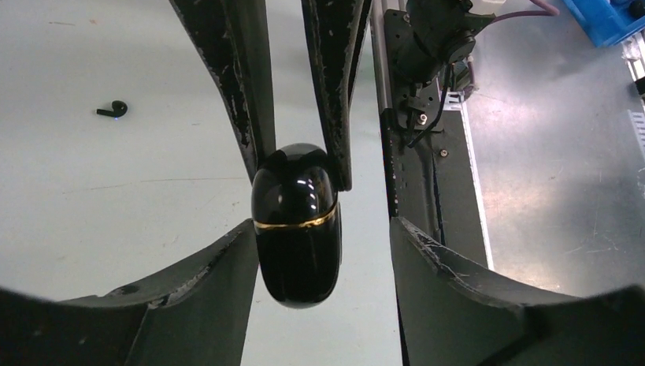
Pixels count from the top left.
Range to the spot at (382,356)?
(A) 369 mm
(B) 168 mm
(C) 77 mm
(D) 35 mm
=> (A)
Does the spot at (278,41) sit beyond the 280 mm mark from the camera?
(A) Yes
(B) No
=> (A)
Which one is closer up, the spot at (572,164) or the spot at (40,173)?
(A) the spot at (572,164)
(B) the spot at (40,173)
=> (B)
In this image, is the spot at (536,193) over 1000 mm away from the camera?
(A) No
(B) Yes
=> (A)
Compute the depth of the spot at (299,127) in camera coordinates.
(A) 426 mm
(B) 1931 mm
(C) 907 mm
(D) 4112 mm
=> (A)
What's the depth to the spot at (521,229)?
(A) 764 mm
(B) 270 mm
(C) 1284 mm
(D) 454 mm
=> (D)
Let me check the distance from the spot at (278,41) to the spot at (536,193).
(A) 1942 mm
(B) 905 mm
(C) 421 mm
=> (C)
